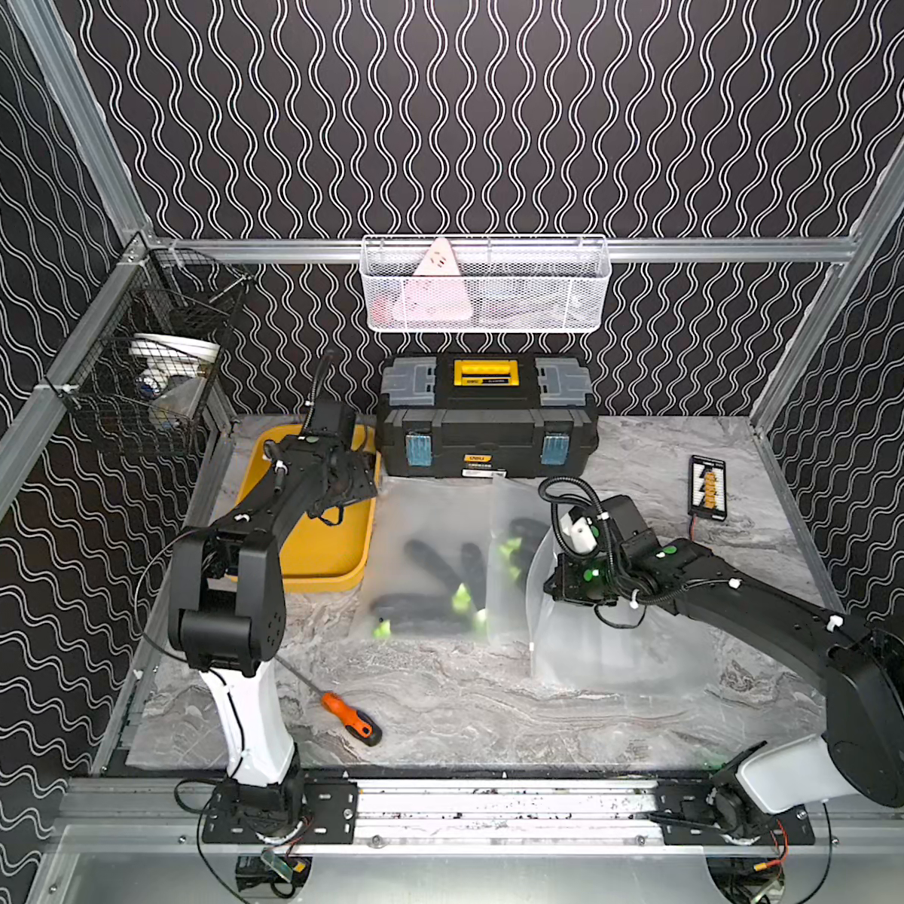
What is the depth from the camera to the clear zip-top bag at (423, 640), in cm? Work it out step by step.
Edge pixels: (360, 636), (486, 643)
True size ~ 20.3 cm
Size in the image = sqrt((486 - 360)**2 + (643 - 636)**2) = 126 px
Focal length ~ 560 px
Depth = focal length * true size / size in the image = 560 * 20.3 / 126 = 90.2 cm
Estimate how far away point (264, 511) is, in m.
0.575
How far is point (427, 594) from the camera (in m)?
0.944
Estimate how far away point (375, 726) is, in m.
0.819
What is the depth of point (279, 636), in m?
0.560
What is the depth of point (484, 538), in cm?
100.8
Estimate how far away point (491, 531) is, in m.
1.009
